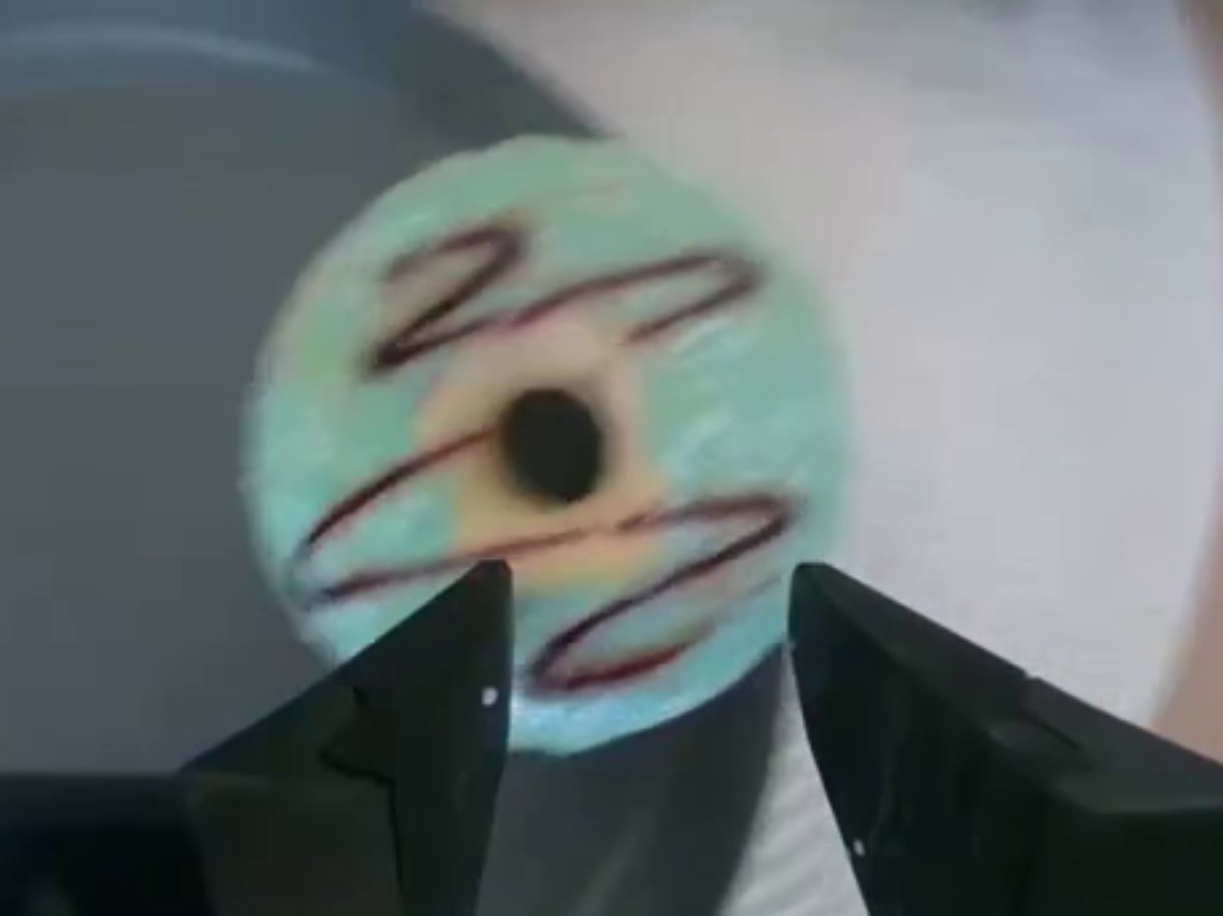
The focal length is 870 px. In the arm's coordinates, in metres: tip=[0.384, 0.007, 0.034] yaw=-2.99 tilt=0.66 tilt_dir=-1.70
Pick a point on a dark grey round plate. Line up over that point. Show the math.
Dark grey round plate: at (36, 186)
Spot straight below the gripper: (625, 634)
Gap right in the image ≈ -0.091 m
Gap up in the image ≈ 0.069 m
Image right, in the arm's axes = (cos(yaw), sin(yaw)) = (cos(-2.99), sin(-2.99)) = (-0.989, -0.151)
Image up, in the arm's axes = (-sin(yaw), cos(yaw)) = (0.151, -0.989)
Move = gap right × image right + gap up × image up = -0.091 × (-0.989, -0.151) + 0.069 × (0.151, -0.989) = (0.100, -0.055) m
Goal = tip + move = (0.384, 0.007) + (0.100, -0.055) = (0.484, -0.048) m
Length of the move = √(0.100² + (-0.055)²) = 0.114 m
Lined up to begin with (within 0.02 m)? 0.114 ≥ 0.02, so no
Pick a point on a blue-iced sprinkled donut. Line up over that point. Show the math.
Blue-iced sprinkled donut: at (547, 392)
Spot straight below the gripper: (625, 634)
Gap right in the image ≈ -0.011 m
Gap up in the image ≈ 0.033 m
Image right, in the arm's axes = (cos(yaw), sin(yaw)) = (cos(-2.99), sin(-2.99)) = (-0.989, -0.151)
Image up, in the arm's axes = (-sin(yaw), cos(yaw)) = (0.151, -0.989)
Move = gap right × image right + gap up × image up = -0.011 × (-0.989, -0.151) + 0.033 × (0.151, -0.989) = (0.016, -0.031) m
Goal = tip + move = (0.384, 0.007) + (0.016, -0.031) = (0.400, -0.024) m
Length of the move = √(0.016² + (-0.031)²) = 0.035 m
Lined up to begin with (within 0.02 m)? 0.035 ≥ 0.02, so no
